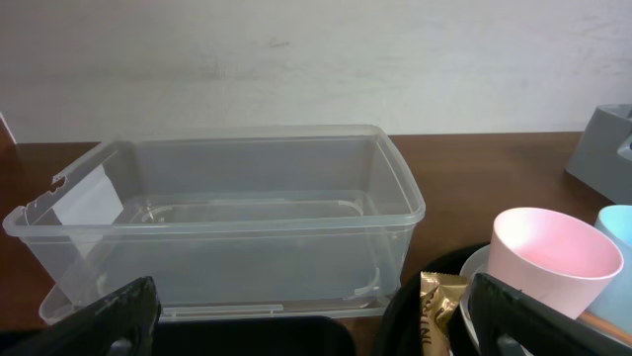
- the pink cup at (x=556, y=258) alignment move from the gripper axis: 192mm to the right; 97mm down
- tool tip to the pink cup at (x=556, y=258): 251mm
